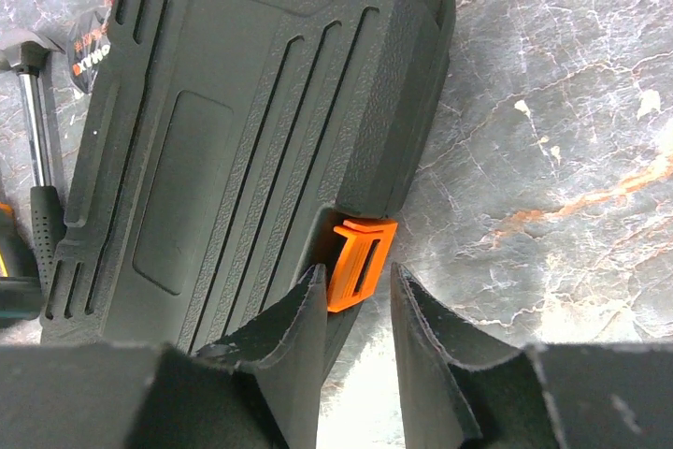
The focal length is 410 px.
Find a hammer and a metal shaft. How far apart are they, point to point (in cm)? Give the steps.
Hammer: pixel (14, 55), depth ≈ 26.8 cm
Metal shaft: pixel (28, 79), depth ≈ 27.7 cm
Gap across the image ≈ 1.3 cm
Depth gap = 27.7 - 26.8 = 0.9 cm
Distance = √(gap across the image² + depth gap²) = √(1.3² + 0.9²) = 1.6 cm
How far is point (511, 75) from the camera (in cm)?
17.7
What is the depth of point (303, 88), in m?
0.141
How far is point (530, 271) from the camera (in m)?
0.180
